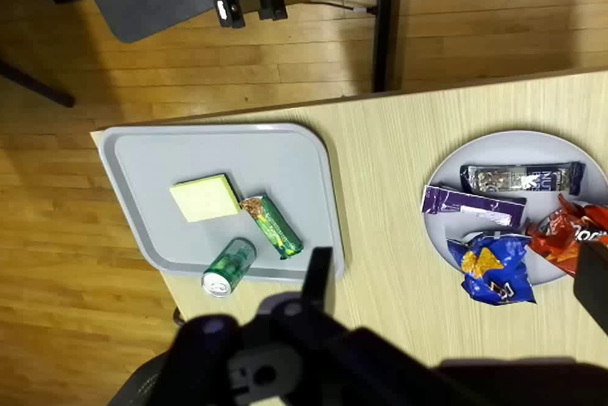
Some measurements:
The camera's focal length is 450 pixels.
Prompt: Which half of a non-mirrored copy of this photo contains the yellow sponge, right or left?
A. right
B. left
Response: B

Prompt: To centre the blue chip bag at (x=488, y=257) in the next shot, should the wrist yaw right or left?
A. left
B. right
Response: B

